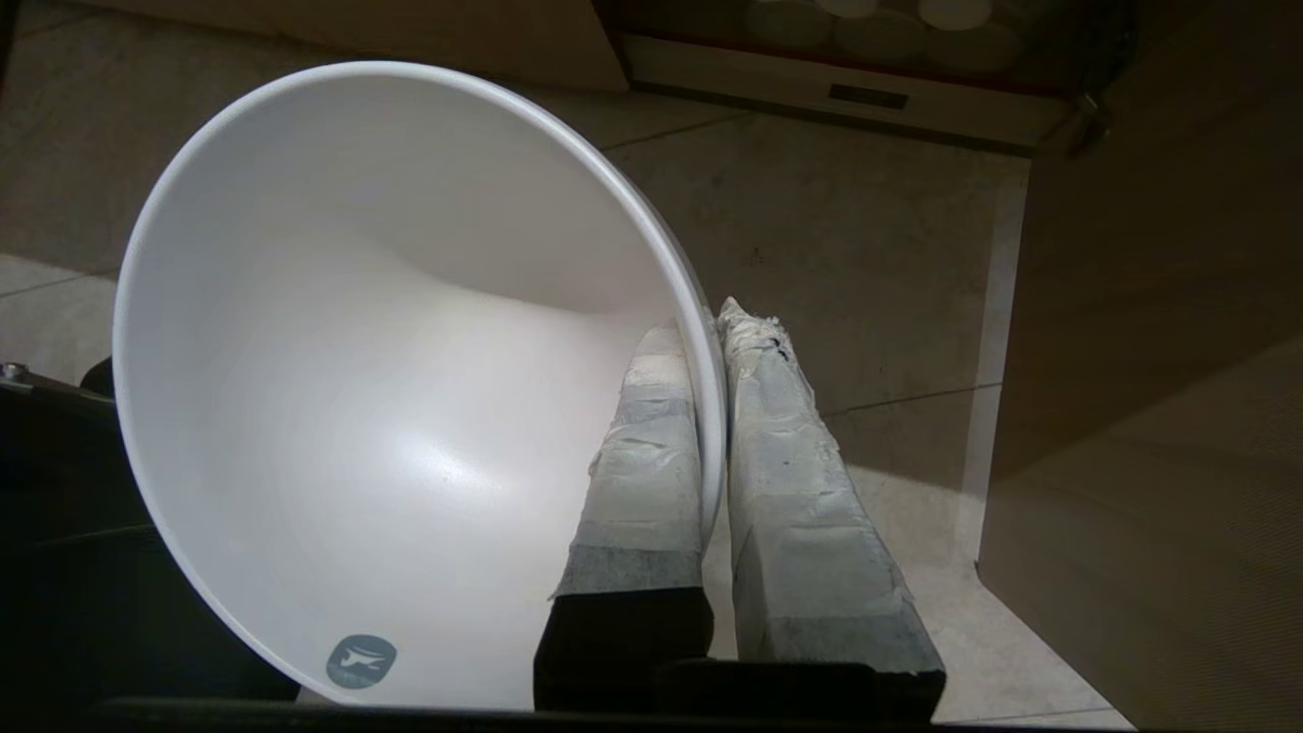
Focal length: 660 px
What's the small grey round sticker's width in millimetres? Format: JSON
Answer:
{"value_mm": 11}
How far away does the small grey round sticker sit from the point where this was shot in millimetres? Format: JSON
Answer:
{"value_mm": 130}
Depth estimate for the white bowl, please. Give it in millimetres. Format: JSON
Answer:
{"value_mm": 151}
